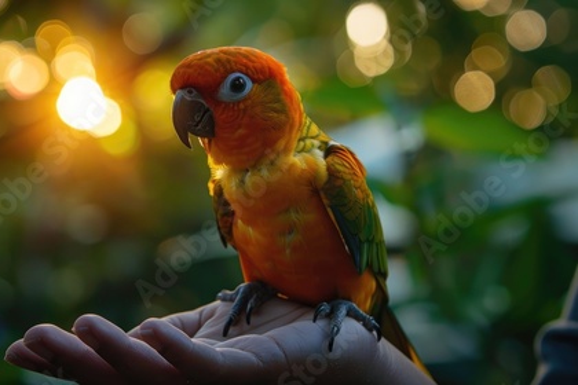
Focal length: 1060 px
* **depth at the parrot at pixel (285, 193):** 19.9 inches
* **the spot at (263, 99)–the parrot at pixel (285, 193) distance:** 1.8 inches
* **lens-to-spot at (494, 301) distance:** 29.5 inches
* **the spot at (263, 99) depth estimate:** 19.9 inches
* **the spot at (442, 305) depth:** 29.4 inches
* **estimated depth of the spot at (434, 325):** 29.2 inches
